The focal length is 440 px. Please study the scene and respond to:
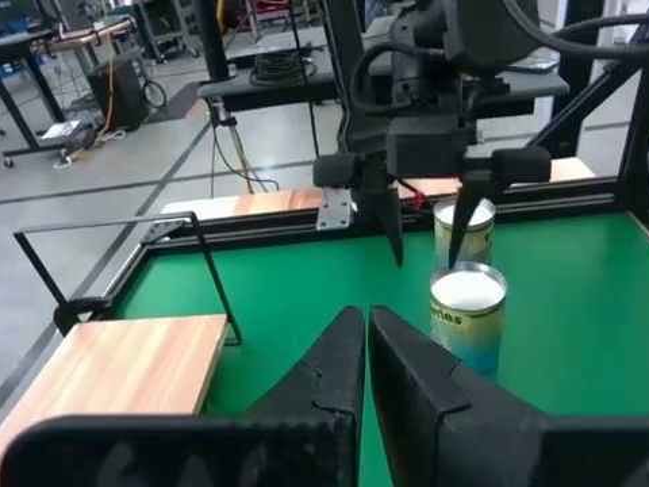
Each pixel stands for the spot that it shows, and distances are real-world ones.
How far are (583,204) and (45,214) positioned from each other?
10.982 feet

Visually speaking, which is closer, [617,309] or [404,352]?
[404,352]

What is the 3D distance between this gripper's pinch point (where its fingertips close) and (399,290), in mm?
448

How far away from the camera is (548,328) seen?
0.46m

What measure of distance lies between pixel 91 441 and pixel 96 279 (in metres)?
2.50

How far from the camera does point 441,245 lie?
0.50 meters

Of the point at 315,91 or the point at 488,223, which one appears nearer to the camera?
the point at 488,223

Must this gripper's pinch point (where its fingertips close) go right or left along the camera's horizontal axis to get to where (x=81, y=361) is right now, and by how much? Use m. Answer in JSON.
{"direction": "left", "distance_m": 0.273}

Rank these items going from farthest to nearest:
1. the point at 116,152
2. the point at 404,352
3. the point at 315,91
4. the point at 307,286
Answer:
the point at 116,152, the point at 315,91, the point at 307,286, the point at 404,352

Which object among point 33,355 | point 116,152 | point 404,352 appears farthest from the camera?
point 116,152

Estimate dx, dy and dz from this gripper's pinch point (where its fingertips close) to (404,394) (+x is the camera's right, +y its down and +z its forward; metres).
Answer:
(0.003, 0.005, -0.038)

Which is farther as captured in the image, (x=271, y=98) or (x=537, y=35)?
(x=271, y=98)

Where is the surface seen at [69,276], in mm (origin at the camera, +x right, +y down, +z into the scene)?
(-1360, 177, 2322)

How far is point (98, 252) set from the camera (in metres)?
2.48

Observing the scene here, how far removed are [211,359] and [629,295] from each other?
45.9 cm

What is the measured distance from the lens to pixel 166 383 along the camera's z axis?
428mm

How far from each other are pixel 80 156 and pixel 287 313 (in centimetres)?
404.7

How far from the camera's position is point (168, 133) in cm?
400.8

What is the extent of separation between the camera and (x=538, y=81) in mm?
918

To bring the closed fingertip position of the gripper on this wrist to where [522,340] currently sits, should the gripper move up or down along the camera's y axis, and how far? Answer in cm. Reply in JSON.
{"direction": "down", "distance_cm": 8.0}

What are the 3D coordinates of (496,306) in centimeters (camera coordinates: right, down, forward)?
(14.6, 5.3, 36.9)

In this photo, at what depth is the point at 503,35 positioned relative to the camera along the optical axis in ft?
0.88

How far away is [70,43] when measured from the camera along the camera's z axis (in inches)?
150.76

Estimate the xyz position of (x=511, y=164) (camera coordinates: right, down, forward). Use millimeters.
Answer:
(141, -60, 330)

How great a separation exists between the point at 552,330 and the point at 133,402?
16.87 inches

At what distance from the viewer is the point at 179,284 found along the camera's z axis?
0.63 m

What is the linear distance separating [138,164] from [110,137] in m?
0.94
